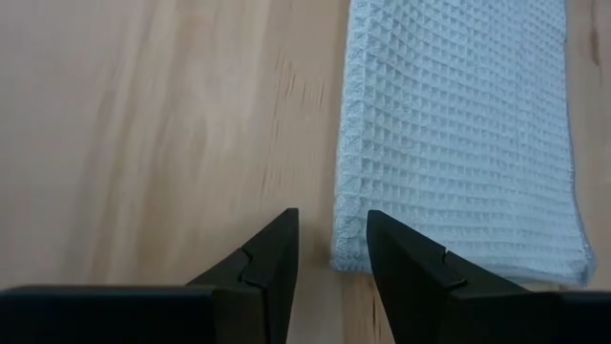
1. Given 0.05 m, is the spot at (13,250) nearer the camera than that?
no
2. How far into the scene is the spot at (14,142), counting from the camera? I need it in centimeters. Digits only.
8.4
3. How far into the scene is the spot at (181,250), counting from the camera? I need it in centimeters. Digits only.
10.0
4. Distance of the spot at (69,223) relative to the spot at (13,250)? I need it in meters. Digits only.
0.013
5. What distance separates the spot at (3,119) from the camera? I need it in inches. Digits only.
3.3
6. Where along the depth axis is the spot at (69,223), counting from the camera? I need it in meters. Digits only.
0.087
